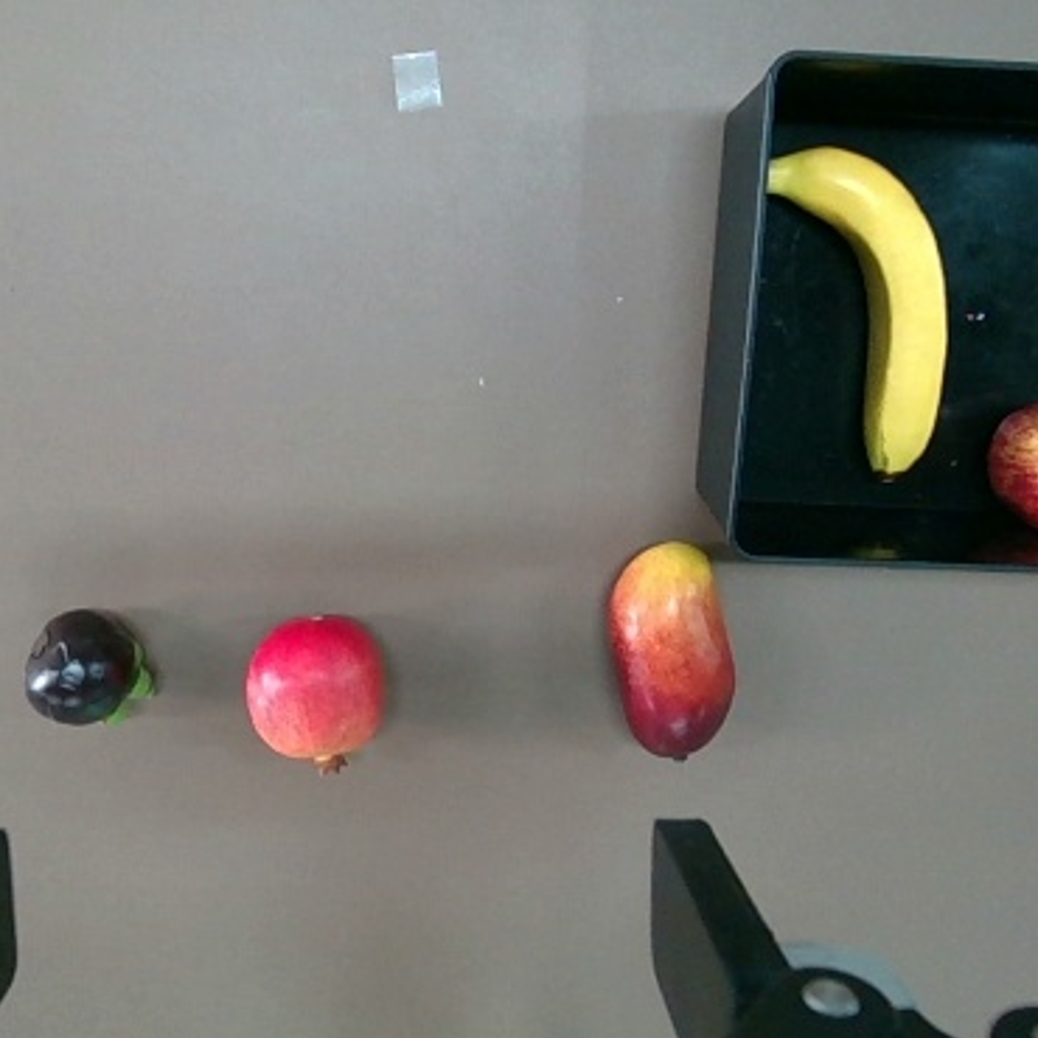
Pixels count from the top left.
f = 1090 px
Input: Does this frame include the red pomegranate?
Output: Yes
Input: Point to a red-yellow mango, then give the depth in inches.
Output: (671, 649), 23.1 inches
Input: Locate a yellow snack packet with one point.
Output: Can't see any yellow snack packet
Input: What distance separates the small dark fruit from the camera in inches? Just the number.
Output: 23.2
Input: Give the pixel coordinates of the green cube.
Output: Not visible
